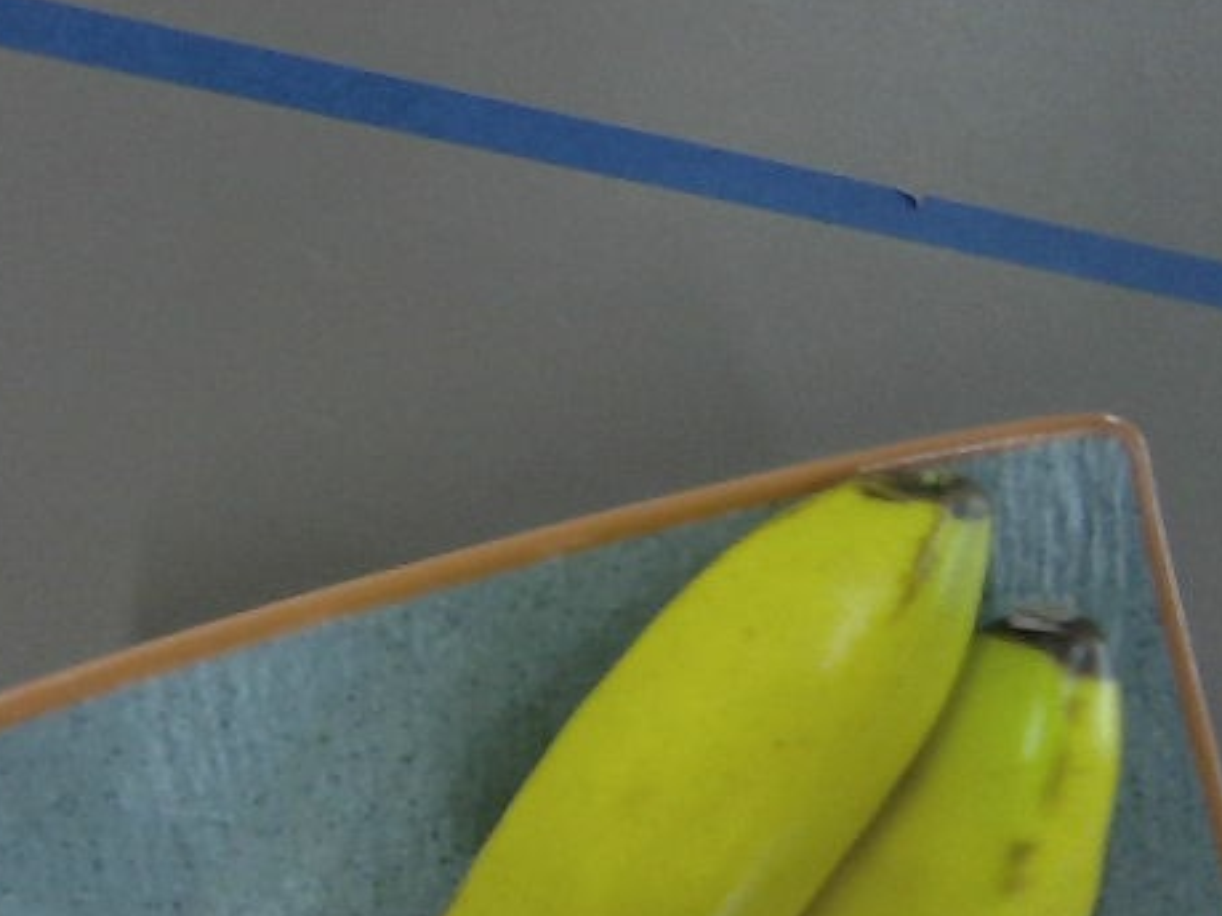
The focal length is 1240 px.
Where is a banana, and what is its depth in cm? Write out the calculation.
Location: (680, 818)
Edge pixels: (554, 741), (803, 906)
Span in pixels = sqrt((803 - 554)**2 + (906 - 741)**2) = 299 px
Actual span ~ 3.7 cm
Depth = focal length * actual span / span in pixels = 1240 * 3.7 / 299 = 15.3 cm
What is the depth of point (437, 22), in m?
0.23
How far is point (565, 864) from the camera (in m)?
0.14
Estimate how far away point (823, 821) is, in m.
0.15
